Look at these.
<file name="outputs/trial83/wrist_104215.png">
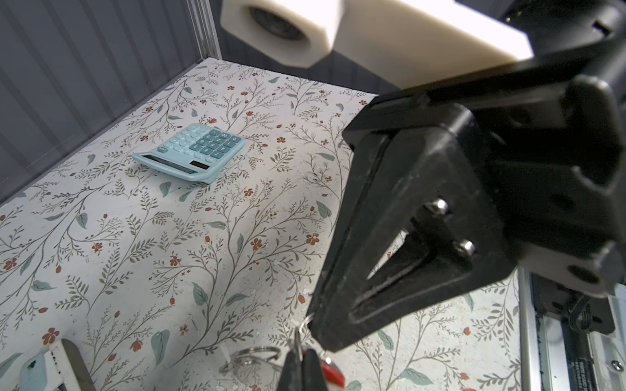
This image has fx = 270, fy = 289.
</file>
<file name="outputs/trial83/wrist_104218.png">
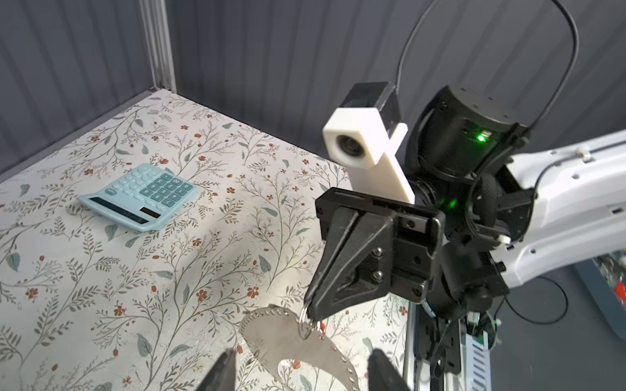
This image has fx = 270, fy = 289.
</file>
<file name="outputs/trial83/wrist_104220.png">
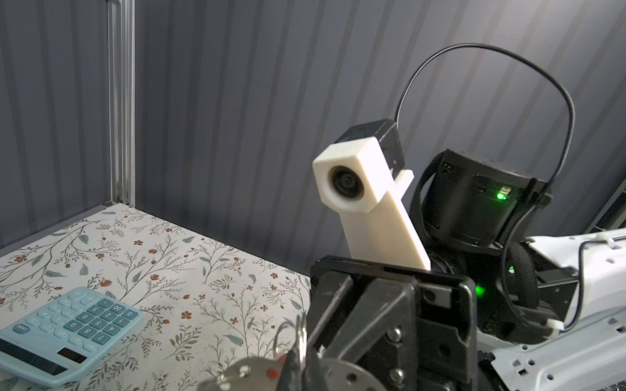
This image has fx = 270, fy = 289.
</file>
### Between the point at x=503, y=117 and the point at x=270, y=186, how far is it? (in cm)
47.0

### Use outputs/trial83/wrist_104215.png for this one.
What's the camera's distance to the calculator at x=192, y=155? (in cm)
43.8

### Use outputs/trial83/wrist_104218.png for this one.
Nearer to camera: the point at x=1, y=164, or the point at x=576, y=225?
point at x=576, y=225

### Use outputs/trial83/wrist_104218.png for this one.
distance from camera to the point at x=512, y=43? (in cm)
49.8

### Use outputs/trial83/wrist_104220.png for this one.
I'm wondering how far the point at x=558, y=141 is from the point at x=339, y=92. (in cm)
39.9

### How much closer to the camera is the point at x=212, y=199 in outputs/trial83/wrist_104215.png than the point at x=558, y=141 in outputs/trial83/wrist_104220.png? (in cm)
10.2

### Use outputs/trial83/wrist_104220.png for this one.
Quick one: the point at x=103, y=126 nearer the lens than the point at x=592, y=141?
nope

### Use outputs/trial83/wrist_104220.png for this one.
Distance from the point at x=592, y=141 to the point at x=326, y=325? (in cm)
61.9

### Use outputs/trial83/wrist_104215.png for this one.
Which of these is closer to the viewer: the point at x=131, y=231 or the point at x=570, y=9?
point at x=570, y=9

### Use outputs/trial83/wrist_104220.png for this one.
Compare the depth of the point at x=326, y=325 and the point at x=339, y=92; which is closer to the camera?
point at x=326, y=325

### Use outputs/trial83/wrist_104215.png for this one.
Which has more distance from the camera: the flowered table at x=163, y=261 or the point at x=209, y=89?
point at x=209, y=89

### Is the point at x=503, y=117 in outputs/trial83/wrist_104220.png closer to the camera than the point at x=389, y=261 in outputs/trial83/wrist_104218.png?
nope

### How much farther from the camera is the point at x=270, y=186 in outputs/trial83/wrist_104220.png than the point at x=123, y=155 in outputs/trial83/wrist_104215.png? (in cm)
16.2

